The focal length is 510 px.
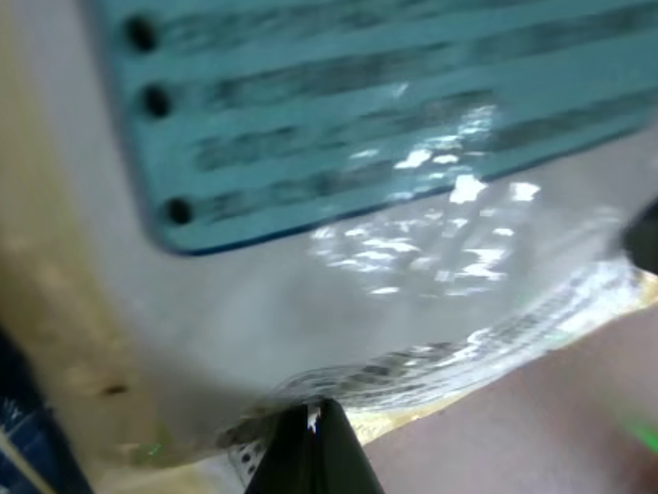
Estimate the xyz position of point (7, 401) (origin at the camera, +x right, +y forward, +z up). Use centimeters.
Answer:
(-5.1, 7.9, -2.5)

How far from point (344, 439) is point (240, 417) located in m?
0.027

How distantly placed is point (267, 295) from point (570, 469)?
21.6 cm

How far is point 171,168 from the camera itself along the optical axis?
0.073 m

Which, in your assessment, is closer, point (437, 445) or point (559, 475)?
point (437, 445)

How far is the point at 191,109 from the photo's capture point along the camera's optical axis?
70 mm

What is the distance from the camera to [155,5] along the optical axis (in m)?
0.062

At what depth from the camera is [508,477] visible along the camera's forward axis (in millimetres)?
204

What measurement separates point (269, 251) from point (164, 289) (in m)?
0.018

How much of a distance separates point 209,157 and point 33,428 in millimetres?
54

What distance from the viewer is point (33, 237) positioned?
0.069 metres

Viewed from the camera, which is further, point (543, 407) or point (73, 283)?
point (543, 407)

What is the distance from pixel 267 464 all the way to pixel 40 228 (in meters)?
0.045

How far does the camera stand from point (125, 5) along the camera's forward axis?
0.061m

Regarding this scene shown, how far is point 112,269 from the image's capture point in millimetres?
76

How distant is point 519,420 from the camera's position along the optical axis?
187mm

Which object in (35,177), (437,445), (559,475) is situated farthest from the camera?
(559,475)

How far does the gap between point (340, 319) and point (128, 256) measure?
4.1 centimetres

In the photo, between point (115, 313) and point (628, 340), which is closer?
point (115, 313)

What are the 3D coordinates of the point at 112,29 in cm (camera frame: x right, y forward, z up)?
(-2.6, 6.1, 2.6)

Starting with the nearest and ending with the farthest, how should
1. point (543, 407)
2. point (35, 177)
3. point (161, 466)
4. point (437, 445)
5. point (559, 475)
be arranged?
point (35, 177), point (161, 466), point (437, 445), point (543, 407), point (559, 475)

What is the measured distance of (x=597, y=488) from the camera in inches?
10.93

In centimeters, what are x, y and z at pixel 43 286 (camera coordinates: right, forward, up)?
(-4.1, 7.2, -0.6)
